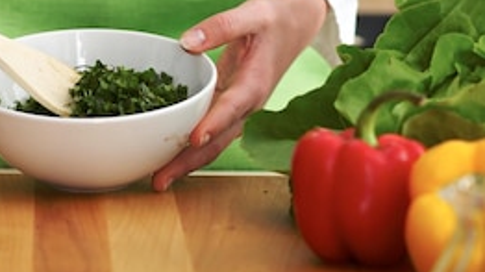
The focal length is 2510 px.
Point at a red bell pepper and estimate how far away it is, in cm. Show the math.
Location: (354, 189)
Opposite edges: (345, 261), (378, 97)
Span in the image = √((378 - 345)² + (261 - 97)²) = 167 px
Physical span ≈ 10.1 cm
Distance from the camera = focal length × physical span / span in the image = 2510 × 10.1 / 167 = 151.8 cm
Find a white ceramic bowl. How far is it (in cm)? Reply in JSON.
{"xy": [89, 136], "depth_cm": 158.3}
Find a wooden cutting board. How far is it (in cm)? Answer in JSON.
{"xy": [163, 267], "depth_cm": 149.6}
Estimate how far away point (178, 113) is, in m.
1.603
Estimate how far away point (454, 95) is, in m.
1.563
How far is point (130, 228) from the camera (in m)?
1.563
